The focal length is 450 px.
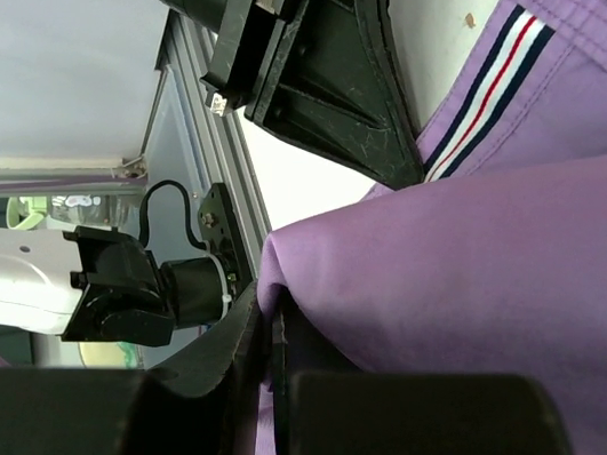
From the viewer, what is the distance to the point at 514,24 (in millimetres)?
161

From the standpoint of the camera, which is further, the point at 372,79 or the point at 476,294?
the point at 372,79

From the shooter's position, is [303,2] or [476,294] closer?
[476,294]

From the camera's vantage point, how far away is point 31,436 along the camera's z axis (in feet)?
0.099

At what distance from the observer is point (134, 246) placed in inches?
14.44

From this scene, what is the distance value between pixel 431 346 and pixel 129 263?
0.927 ft

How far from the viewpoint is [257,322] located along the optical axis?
0.355 ft

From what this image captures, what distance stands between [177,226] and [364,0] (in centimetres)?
45.0

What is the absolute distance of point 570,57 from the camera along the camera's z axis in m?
0.145

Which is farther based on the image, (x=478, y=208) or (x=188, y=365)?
(x=478, y=208)

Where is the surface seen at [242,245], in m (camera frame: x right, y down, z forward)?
(-0.056, 0.016, 0.409)

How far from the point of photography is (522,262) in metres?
0.119

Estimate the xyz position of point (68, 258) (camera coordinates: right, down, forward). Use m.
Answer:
(-0.170, 0.023, 0.315)

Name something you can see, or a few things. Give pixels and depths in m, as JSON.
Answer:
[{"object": "trousers", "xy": [473, 282], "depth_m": 0.122}]

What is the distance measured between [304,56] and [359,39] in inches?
1.00

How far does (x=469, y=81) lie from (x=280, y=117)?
0.273 ft

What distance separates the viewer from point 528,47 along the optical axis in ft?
0.516

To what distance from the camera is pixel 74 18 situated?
0.477 meters
